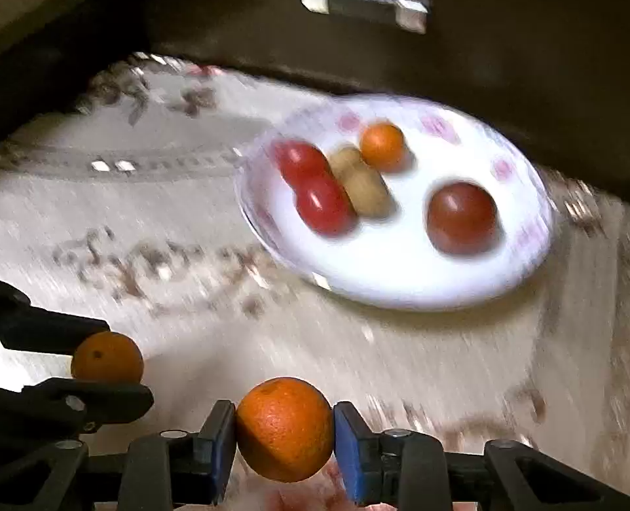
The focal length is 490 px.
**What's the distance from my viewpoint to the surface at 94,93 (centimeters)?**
Roughly 39.6 cm.

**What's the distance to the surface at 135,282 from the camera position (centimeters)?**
I'd say 25.6 cm.

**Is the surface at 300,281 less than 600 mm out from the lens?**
Yes.

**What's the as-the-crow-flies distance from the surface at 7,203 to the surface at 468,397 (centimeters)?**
approx 32.4 cm

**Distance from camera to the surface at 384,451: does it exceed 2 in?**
Yes.

